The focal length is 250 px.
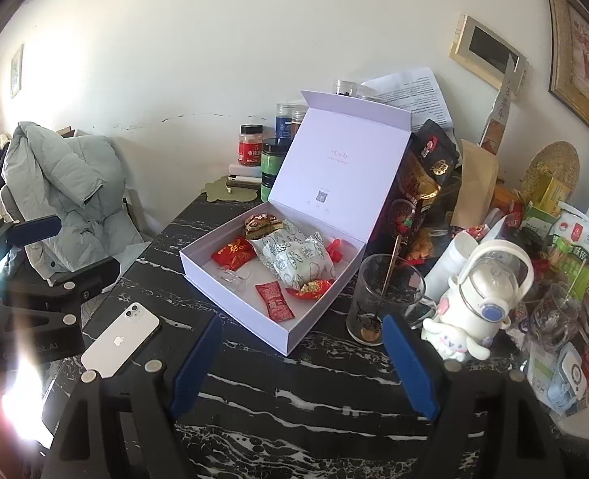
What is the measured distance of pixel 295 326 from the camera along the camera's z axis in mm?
280

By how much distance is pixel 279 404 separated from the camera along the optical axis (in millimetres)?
249

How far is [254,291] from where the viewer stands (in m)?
0.385

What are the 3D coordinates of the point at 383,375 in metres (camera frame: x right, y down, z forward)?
(0.119, 0.183, 0.283)

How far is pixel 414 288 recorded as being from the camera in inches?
11.47

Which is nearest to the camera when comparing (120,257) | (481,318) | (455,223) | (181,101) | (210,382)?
(481,318)

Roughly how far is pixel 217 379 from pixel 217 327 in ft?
0.725

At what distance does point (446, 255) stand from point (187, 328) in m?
0.404

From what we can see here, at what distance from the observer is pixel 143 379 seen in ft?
0.199

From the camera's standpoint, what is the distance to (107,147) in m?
0.703

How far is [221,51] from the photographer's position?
518 mm

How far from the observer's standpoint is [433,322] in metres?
0.262

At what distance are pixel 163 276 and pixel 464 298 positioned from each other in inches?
18.29

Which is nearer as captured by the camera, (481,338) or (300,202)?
(481,338)

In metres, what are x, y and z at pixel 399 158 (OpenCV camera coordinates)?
(0.185, -0.144, 0.394)

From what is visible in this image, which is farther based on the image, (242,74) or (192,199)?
(192,199)

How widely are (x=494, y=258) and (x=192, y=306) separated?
1.419ft

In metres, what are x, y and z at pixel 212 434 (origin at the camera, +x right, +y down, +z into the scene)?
(-0.096, 0.221, 0.207)

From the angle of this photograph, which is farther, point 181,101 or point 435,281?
point 181,101

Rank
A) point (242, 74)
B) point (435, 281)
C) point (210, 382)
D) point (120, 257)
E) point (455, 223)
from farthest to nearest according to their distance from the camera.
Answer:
point (120, 257)
point (242, 74)
point (455, 223)
point (435, 281)
point (210, 382)

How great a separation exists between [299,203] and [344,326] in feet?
0.813

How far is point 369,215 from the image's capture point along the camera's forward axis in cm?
41.5

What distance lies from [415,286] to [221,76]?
687 millimetres
